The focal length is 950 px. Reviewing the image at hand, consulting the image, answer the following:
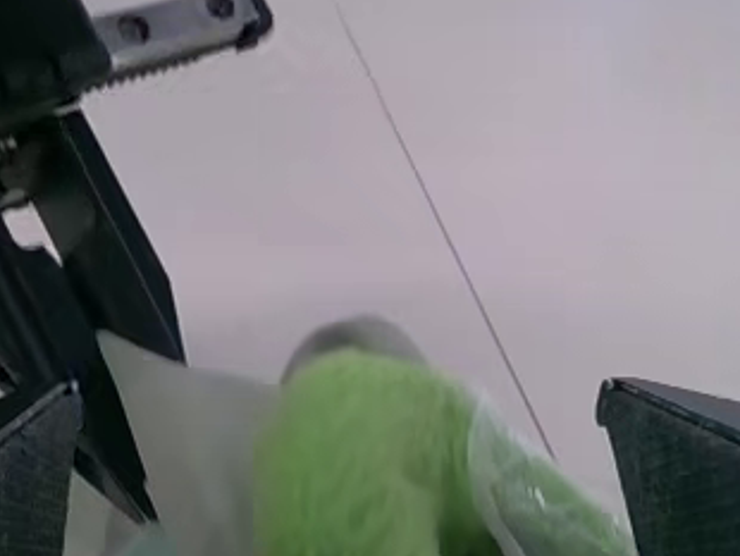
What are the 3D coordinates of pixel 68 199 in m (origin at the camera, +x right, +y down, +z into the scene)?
(-0.056, -0.015, 0.171)

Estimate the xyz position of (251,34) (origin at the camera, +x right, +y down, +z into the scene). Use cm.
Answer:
(-2.4, -4.8, 19.1)

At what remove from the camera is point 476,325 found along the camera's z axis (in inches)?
16.15

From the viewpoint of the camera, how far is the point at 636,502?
0.099m

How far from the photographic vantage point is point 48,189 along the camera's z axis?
17.3 centimetres

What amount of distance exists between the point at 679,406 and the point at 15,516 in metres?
0.061

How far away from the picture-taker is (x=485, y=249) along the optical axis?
17.72 inches

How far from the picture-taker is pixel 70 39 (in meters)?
0.156

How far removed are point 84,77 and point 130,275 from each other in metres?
0.035

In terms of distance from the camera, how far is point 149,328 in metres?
0.166

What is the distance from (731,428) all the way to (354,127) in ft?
1.381

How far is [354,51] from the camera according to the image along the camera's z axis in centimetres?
54.5

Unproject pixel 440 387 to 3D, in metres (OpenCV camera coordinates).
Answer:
(0.010, 0.016, 0.142)

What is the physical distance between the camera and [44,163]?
171mm

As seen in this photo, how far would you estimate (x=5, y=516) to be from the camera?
7.3cm
